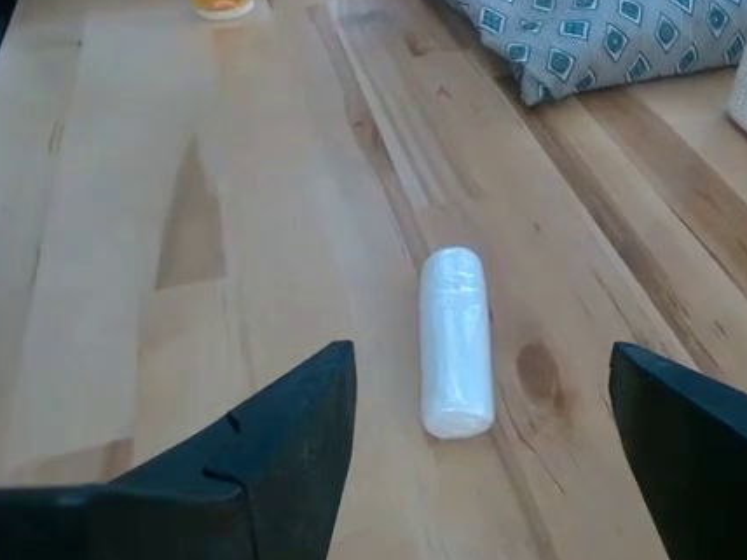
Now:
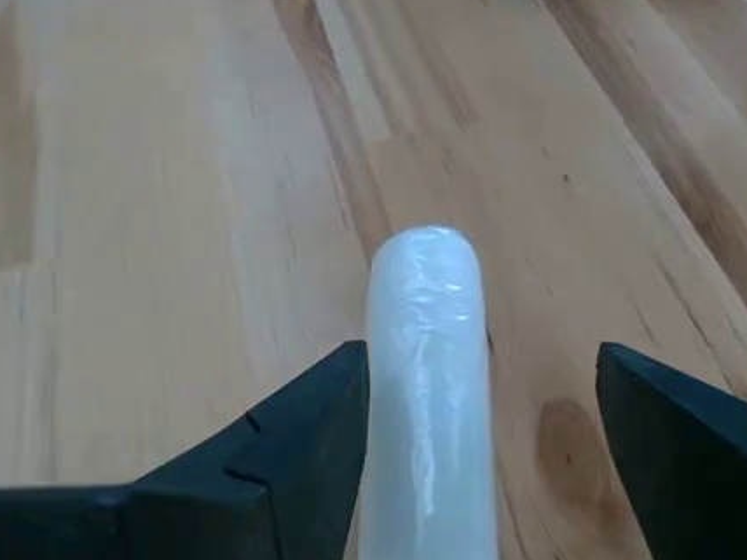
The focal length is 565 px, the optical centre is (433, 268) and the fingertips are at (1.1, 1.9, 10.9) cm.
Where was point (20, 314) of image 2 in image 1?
[224, 302]
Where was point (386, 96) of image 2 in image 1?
[425, 182]
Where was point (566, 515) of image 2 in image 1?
[536, 402]
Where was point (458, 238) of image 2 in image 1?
[470, 253]
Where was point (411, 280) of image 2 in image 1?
[445, 270]
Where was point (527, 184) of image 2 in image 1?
[513, 230]
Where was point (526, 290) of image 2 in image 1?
[512, 289]
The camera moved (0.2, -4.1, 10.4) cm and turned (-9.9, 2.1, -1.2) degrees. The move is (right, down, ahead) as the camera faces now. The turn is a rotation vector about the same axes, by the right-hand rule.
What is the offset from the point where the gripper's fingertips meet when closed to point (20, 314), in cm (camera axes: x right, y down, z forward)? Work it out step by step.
Match in image 1: (224, 302)
Lens distortion: small
Corrected for the turn = (224, 302) rotated by (9.9, -2.1, 1.2) degrees = (199, 199)
Disparity in x = 199 − 20 = 179 px
Pixels from centre = 199 − 433 = -234 px
Depth = (focal length × move right − pixels from centre × move ahead) ÷ disparity = (565 × 0.2 − (-234) × 10.4) ÷ 179 = (113 − (-2433.6)) ÷ 179 = 2546.6 ÷ 179 = 14.2 cm
Right of the camera = (x − centre x) × depth ÷ focal length = (20 − 433) × 14.2 ÷ 565 = -10.4 cm
Down from the camera = (y − centre y) × depth ÷ focal length = (314 − 268) × 14.2 ÷ 565 = 1.2 cm
From the fingertips = (right, down, depth) − fingertips = (-10.4, 1.2, 14.2) − (1.1, 1.9, 10.9) = (-11.5, -0.7, 3.3) cm
Between the fingers? no
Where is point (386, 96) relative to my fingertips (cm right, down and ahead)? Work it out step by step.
Match in image 1: (425, 182)
Lens distortion: small
Corrected for the turn = (425, 182) rotated by (9.9, -2.1, 1.2) degrees = (406, 78)
Disparity in x = 406 − 386 = 20 px
Pixels from centre = 406 − 433 = -27 px
Depth = (focal length × move right − pixels from centre × move ahead) ÷ disparity = (565 × 0.2 − (-27) × 10.4) ÷ 20 = (113 − (-280.8)) ÷ 20 = 393.8 ÷ 20 = 19.7 cm
Right of the camera = (x − centre x) × depth ÷ focal length = (386 − 433) × 19.7 ÷ 565 = -1.6 cm
Down from the camera = (y − centre y) × depth ÷ focal length = (96 − 268) × 19.7 ÷ 565 = -6.0 cm
From the fingertips = (right, down, depth) − fingertips = (-1.6, -6.0, 19.7) − (1.1, 1.9, 10.9) = (-2.7, -7.9, 8.8) cm
Between the fingers? no
